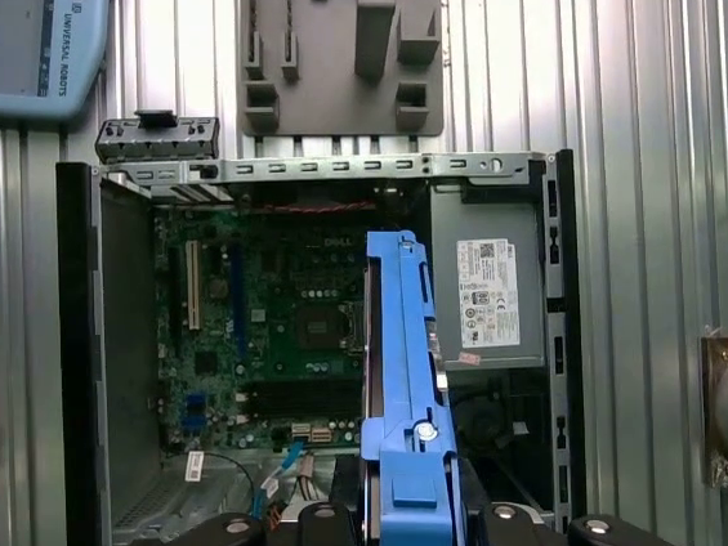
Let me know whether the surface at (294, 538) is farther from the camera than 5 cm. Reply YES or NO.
YES.
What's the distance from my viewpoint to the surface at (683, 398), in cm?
Estimated at 52.9 cm.
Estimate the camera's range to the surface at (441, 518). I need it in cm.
About 11.2 cm.
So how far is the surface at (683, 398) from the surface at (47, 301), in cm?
Looks like 67.2 cm.
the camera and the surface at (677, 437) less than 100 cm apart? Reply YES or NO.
YES.
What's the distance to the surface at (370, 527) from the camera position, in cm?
Depth: 11.6 cm.
